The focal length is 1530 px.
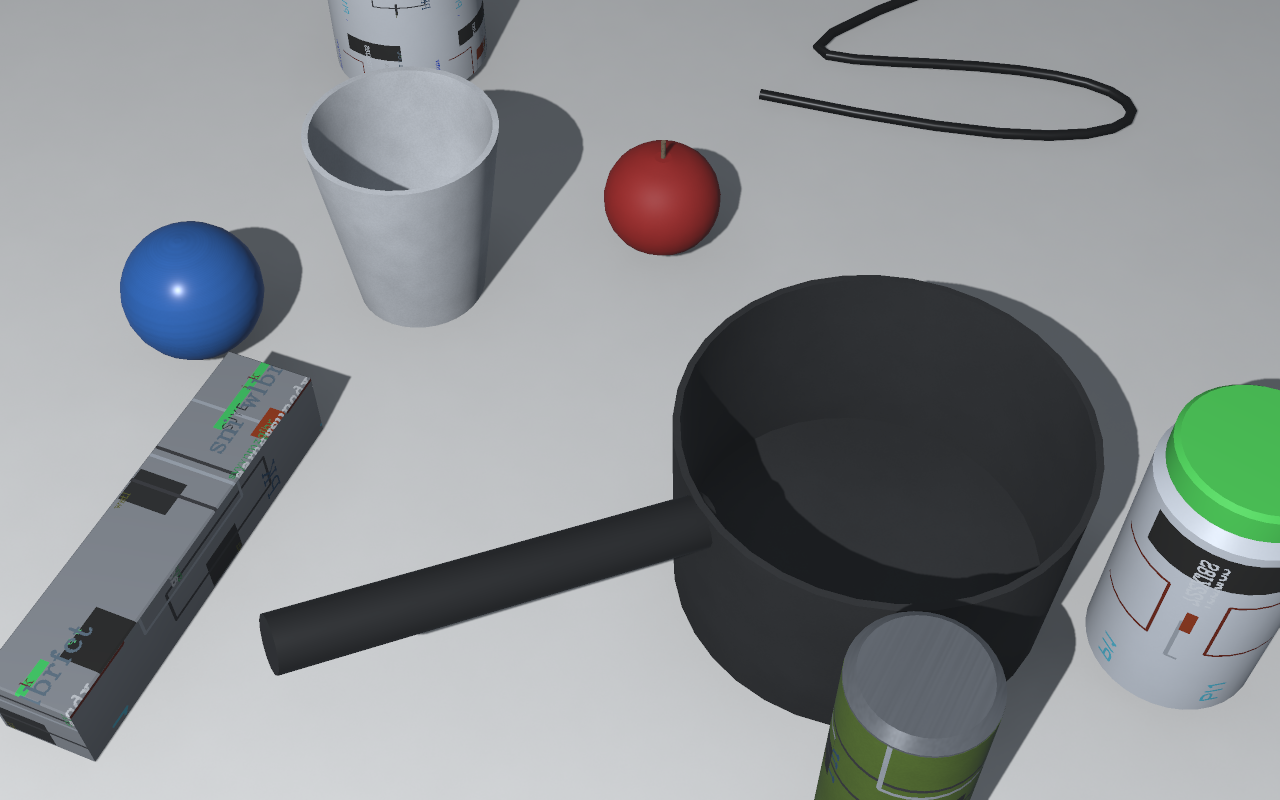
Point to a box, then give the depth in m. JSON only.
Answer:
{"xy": [155, 556], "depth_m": 0.634}

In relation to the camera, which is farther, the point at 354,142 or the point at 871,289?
the point at 354,142

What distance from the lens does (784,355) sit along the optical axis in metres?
0.686

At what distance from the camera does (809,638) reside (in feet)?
1.911

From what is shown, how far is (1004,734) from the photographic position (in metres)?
0.627

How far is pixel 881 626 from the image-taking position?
1.653ft

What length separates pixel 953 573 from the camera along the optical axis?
0.672 m

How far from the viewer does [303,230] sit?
813 millimetres

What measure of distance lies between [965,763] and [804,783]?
135 millimetres

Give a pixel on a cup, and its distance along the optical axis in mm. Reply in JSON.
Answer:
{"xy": [401, 148], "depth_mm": 767}

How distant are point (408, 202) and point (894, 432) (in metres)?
0.249

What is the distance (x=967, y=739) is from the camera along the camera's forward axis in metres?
0.480

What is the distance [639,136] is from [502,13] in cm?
14.1

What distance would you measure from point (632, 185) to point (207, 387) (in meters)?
0.229

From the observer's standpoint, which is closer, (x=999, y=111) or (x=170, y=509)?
(x=170, y=509)

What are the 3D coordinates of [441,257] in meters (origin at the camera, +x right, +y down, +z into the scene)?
(-0.094, -0.068, 0.727)

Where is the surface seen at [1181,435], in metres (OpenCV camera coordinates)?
(0.196, 0.013, 0.555)

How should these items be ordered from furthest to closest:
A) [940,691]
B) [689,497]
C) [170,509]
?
[170,509] → [689,497] → [940,691]

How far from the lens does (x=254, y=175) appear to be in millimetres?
841
